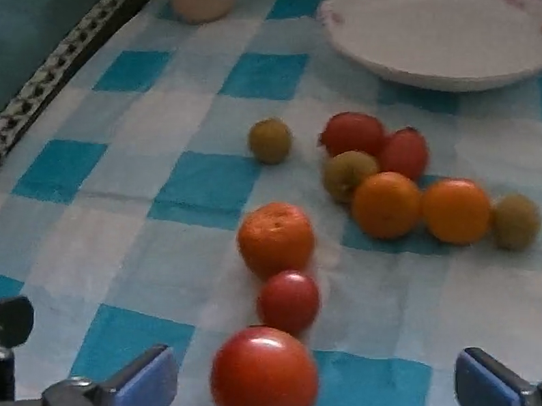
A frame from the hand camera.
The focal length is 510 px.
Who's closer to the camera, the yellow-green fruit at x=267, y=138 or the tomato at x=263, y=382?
the tomato
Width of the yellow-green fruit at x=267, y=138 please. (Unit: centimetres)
roughly 2.5 centimetres
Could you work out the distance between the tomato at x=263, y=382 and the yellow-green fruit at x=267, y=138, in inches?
roughly 6.0 inches
